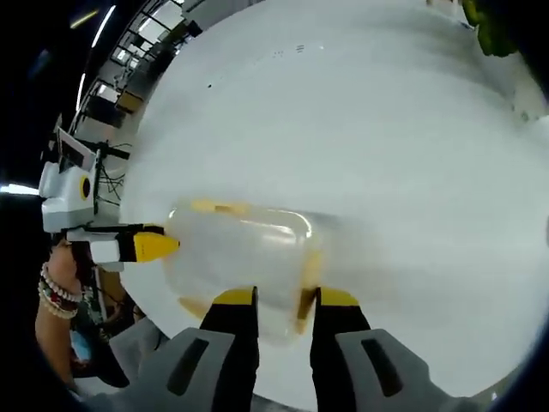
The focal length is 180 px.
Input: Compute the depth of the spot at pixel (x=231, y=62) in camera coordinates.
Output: 30.2 centimetres
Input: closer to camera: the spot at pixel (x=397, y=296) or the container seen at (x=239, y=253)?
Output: the spot at pixel (x=397, y=296)
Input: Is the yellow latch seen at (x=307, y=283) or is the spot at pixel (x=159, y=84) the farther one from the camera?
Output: the spot at pixel (x=159, y=84)
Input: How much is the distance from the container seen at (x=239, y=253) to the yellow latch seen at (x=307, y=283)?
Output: 8.7 centimetres
